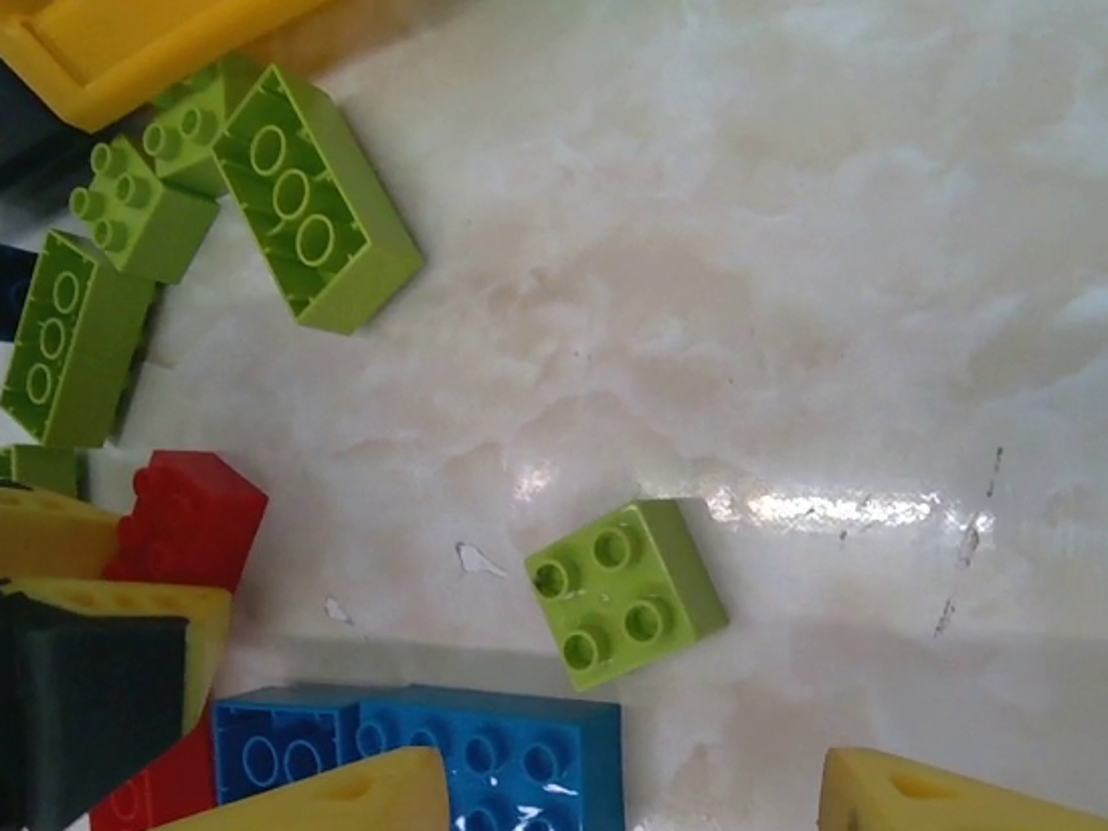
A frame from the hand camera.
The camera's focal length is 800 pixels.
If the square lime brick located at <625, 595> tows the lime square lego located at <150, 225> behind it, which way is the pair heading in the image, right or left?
right

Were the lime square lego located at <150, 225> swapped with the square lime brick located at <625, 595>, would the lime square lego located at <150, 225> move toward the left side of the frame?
no

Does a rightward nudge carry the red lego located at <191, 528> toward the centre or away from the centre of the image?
toward the centre

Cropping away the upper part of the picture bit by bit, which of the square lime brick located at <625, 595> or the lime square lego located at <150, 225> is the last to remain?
the square lime brick

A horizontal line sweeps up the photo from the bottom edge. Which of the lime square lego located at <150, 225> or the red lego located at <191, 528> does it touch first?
the red lego

